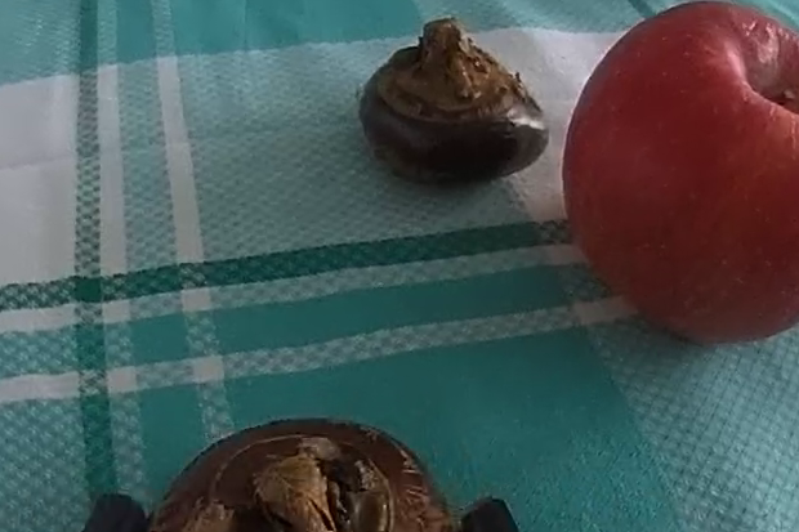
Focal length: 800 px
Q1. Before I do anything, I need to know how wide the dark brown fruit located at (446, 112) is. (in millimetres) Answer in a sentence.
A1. The width of the dark brown fruit located at (446, 112) is 37 millimetres.

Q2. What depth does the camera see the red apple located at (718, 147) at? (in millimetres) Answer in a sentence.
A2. The red apple located at (718, 147) lies at roughly 118 millimetres from the camera.

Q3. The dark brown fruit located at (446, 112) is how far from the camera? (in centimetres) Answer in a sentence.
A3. The dark brown fruit located at (446, 112) is at a depth of 16.2 centimetres.

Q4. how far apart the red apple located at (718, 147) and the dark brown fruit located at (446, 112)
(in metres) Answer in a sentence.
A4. The actual distance between the red apple located at (718, 147) and the dark brown fruit located at (446, 112) is close to 0.061 metres.

